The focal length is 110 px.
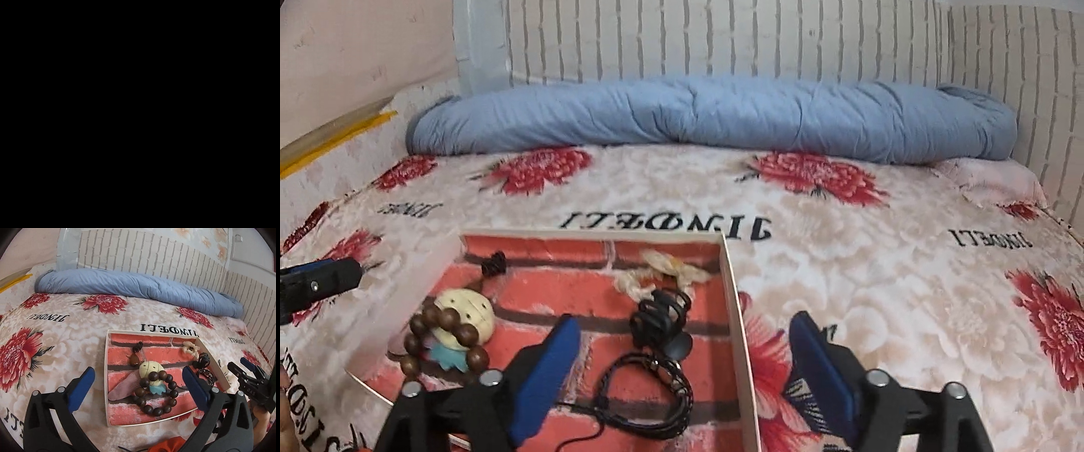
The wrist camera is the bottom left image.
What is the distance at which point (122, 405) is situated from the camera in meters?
0.17

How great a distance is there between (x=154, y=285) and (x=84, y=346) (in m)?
0.61

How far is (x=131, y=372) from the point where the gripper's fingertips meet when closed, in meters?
0.11

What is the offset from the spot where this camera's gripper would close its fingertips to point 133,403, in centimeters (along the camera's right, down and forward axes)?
(-0.8, 9.2, 4.6)

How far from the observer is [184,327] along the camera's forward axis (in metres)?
0.47

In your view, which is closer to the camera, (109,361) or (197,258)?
(109,361)

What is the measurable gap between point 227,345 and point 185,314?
0.34 meters

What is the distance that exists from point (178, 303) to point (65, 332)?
28.02 inches

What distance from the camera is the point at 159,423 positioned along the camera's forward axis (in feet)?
0.50

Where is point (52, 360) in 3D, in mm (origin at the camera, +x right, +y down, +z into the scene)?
(-218, 59, 203)

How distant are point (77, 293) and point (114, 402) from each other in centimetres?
70.0

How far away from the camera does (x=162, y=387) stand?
201mm

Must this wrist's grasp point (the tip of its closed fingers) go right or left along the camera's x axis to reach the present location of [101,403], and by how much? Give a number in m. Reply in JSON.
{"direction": "left", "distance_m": 0.069}

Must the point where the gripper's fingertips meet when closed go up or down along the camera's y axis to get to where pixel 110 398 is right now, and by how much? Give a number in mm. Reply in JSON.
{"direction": "down", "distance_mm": 80}

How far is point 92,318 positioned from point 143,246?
928mm

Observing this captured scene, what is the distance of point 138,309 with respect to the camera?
533 mm

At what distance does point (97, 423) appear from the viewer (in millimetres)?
132

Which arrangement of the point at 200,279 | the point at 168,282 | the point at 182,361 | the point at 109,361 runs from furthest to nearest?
the point at 200,279 > the point at 168,282 > the point at 182,361 > the point at 109,361

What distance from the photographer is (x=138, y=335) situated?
12.46 inches

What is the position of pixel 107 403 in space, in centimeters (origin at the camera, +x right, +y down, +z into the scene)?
(-5.1, 11.1, 15.2)

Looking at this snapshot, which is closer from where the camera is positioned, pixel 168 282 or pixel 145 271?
pixel 168 282

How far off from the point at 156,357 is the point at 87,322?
10.83 inches

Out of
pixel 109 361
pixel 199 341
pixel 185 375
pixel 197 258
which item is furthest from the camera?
pixel 197 258

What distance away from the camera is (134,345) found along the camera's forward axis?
31.1cm

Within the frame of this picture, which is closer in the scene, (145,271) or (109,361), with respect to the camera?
(109,361)

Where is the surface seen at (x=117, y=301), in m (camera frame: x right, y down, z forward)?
(-0.119, -0.205, 0.571)

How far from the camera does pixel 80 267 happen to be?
2.690ft
